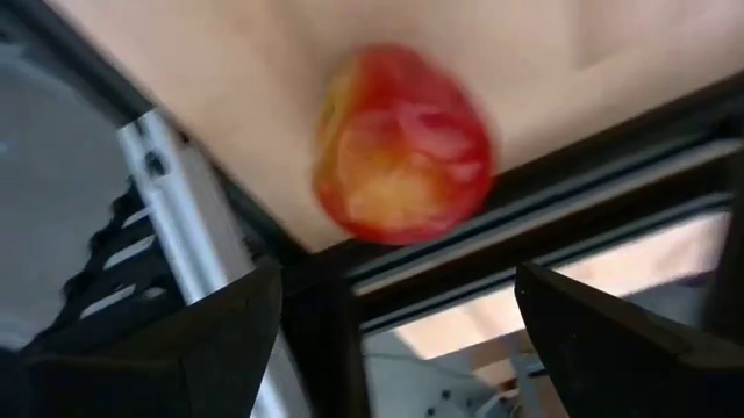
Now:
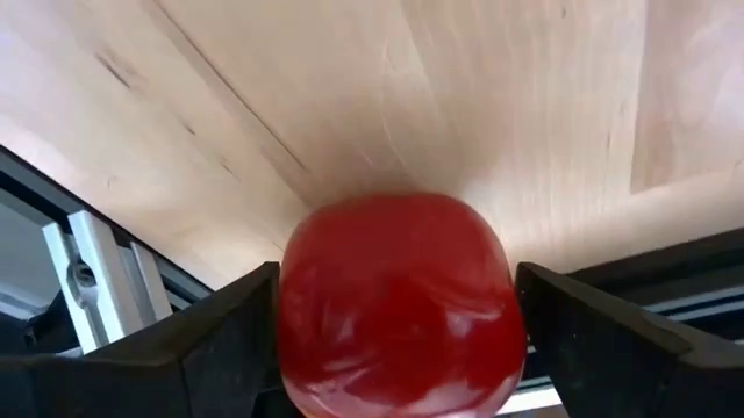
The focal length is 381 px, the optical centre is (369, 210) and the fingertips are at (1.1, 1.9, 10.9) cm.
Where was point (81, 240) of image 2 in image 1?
[154, 134]
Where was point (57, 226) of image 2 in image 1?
[132, 126]
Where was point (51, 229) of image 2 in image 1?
[127, 128]
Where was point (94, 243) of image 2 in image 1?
[165, 136]
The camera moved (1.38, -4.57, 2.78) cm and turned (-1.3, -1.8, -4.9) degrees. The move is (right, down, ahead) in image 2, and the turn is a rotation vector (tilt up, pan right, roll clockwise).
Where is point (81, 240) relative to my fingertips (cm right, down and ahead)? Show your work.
In image 1: (154, 134)
Lens distortion: small
With the camera's turn undone = (154, 134) rotated by (1.3, 1.8, 4.9) degrees = (176, 109)
Shift in y = 109 - 240 = -131 px
Pixels from centre = 109 - 210 = -101 px
Depth = (focal length · move down - pixels from centre · move ahead) / shift = (381 · (-4.57) - (-101) · 2.78) / (-131) = (-1741.17 - (-280.78)) / (-131) = -1460.39 / (-131) = 11.1 cm
Right of the camera = (x - centre x) · depth / focal length = (81 - 369) · 11.1 / 381 = -8.4 cm
Down from the camera = (y - centre y) · depth / focal length = (240 - 210) · 11.1 / 381 = 0.9 cm
From the fingertips = (right, down, depth) - fingertips = (-8.4, 0.9, 11.1) - (1.1, 1.9, 10.9) = (-9.5, -1.0, 0.2) cm
Is that point where the fingertips would close? no
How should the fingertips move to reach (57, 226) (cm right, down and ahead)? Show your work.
In image 1: (132, 126)
Lens distortion: small
With the camera's turn undone = (132, 126) rotated by (1.3, 1.8, 4.9) degrees = (155, 99)
Shift in y = 99 - 226 = -127 px
Pixels from centre = 99 - 210 = -111 px
Depth = (focal length · move down - pixels from centre · move ahead) / shift = (381 · (-4.57) - (-111) · 2.78) / (-127) = (-1741.17 - (-308.58)) / (-127) = -1432.59 / (-127) = 11.3 cm
Right of the camera = (x - centre x) · depth / focal length = (57 - 369) · 11.3 / 381 = -9.3 cm
Down from the camera = (y - centre y) · depth / focal length = (226 - 210) · 11.3 / 381 = 0.5 cm
From the fingertips = (right, down, depth) - fingertips = (-9.3, 0.5, 11.3) - (1.1, 1.9, 10.9) = (-10.4, -1.4, 0.4) cm
Is that point where the fingertips would close? no
